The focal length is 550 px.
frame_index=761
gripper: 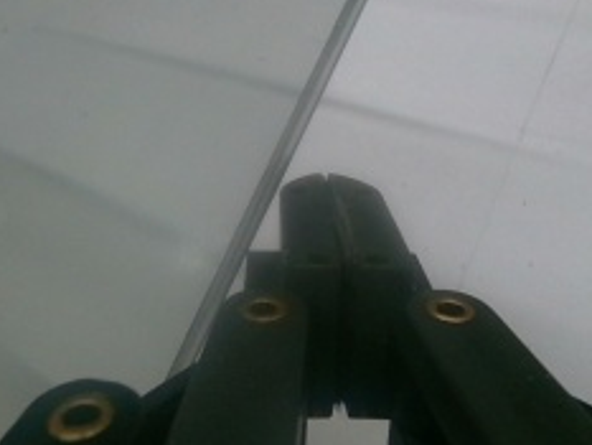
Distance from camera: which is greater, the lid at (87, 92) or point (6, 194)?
the lid at (87, 92)
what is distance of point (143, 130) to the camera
approx. 21.6 cm
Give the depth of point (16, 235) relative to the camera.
approx. 19.2 cm
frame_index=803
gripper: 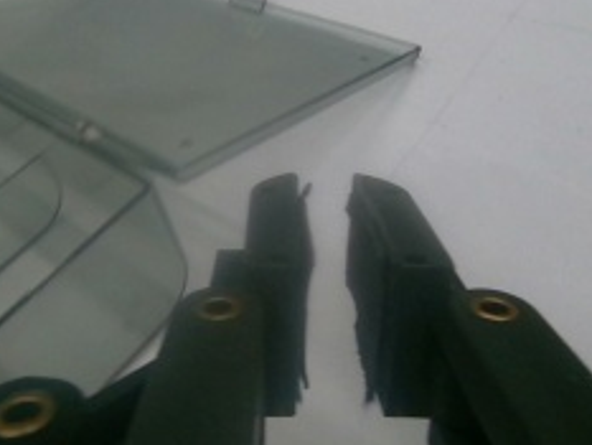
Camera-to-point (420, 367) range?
approx. 7.8 cm
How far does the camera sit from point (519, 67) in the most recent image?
approx. 20.5 cm
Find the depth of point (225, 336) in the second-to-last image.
approx. 6.8 cm
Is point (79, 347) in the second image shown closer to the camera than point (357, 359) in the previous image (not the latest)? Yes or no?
no
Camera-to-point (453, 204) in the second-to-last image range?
approx. 17.0 cm
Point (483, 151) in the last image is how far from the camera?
approx. 18.1 cm
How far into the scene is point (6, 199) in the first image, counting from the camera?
approx. 20.4 cm
